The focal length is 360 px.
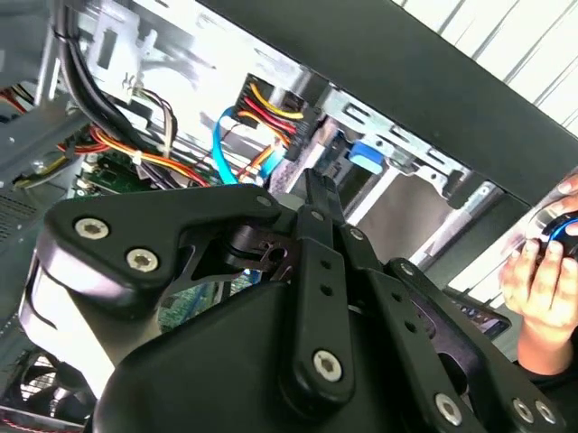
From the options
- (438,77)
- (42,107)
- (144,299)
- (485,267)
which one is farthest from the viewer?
(485,267)

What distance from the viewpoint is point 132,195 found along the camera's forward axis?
0.281 feet

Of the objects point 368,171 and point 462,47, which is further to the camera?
point 462,47

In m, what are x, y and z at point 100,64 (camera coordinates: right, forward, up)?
(-0.130, 0.245, 0.104)

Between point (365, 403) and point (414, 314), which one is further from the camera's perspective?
point (414, 314)

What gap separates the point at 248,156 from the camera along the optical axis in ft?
1.142

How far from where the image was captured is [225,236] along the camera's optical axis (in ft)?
0.352

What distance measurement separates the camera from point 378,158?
0.578 ft

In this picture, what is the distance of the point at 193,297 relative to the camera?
0.430 meters

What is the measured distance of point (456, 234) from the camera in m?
0.190

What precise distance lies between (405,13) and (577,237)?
0.344m

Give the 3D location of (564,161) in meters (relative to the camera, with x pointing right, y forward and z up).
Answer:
(0.127, 0.162, 0.025)

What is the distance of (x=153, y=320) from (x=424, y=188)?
8.81 inches

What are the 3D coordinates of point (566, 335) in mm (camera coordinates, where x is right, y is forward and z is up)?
(336, 426, -146)

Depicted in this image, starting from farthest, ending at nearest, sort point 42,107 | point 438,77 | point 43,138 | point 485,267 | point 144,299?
point 485,267 → point 43,138 → point 42,107 → point 438,77 → point 144,299

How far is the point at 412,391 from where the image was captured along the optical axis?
6.9 cm

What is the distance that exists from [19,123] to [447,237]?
242mm

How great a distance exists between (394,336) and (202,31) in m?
0.127

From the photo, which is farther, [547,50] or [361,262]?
[547,50]

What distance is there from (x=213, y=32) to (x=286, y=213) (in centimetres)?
7.7

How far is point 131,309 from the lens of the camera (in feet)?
0.226

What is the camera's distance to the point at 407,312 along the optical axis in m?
0.090

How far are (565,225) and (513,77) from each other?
0.166 metres
